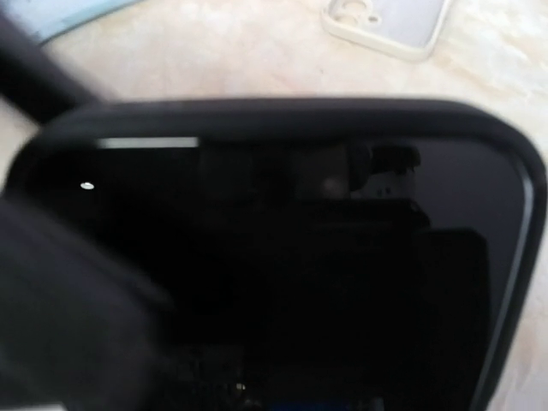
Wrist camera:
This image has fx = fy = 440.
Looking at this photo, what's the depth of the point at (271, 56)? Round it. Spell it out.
twenty-seven centimetres
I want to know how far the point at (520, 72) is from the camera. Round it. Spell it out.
twenty-five centimetres
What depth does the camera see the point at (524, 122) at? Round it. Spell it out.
twenty-four centimetres
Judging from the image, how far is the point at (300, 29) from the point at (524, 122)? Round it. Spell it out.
fifteen centimetres
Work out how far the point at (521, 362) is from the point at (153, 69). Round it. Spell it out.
twenty-seven centimetres
